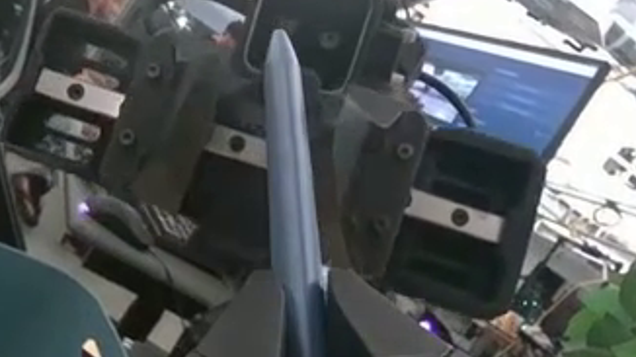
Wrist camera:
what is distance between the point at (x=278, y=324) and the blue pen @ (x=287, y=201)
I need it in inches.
Approx. 1.5 inches.
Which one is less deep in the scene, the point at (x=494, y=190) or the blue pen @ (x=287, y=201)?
The blue pen @ (x=287, y=201).
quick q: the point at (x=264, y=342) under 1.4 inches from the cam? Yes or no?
No.
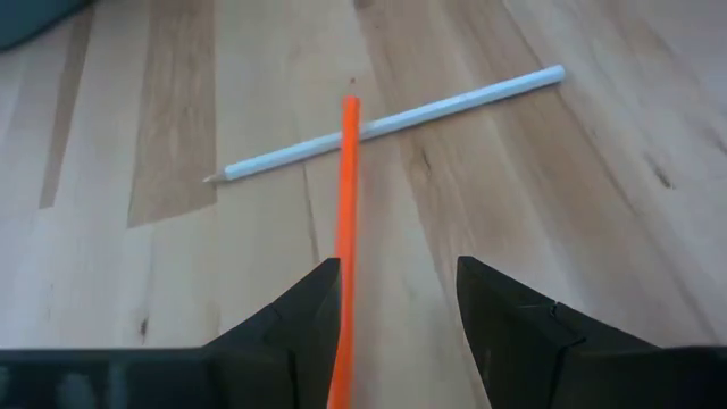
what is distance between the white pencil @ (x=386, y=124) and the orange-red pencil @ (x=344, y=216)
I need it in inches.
Approx. 2.0 inches.
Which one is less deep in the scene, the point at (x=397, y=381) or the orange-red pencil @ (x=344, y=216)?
The point at (x=397, y=381).
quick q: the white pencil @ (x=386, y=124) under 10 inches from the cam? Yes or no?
Yes.
